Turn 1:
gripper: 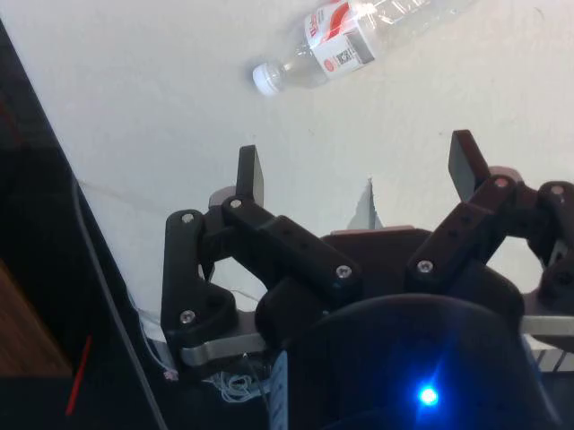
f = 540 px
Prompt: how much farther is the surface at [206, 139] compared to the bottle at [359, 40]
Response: 159 mm

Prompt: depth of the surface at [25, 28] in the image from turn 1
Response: 566 mm

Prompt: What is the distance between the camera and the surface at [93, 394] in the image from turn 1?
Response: 1116 mm

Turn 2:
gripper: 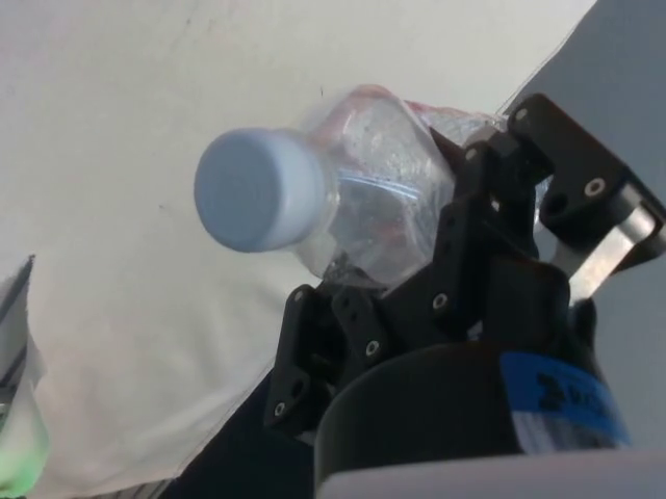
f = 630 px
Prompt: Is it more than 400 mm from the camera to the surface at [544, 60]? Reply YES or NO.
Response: YES

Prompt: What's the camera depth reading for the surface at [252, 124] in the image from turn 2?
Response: 512 mm

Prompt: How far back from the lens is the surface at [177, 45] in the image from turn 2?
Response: 418 mm

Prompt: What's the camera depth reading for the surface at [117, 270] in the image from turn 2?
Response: 549 mm

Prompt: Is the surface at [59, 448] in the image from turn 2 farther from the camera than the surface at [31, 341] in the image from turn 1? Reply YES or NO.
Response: NO

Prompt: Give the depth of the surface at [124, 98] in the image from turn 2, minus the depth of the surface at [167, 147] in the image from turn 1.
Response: -243 mm

